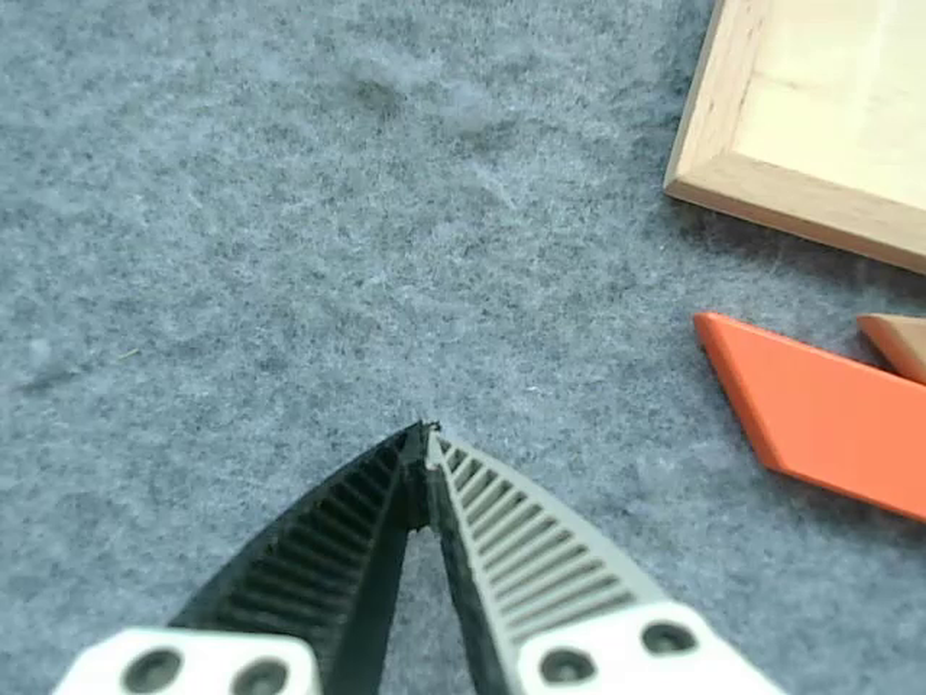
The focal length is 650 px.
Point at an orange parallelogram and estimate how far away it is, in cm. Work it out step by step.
Location: (825, 419)
Opposite edges: (790, 475), (832, 353)
Span in pixels = √((832 - 790)² + (475 - 353)²) = 129 px
Physical span ≈ 2.5 cm
Depth = focal length × physical span / span in pixels = 650 × 2.5 / 129 = 12.6 cm
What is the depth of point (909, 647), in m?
0.132
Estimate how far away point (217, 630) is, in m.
0.081
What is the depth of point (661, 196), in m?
0.139
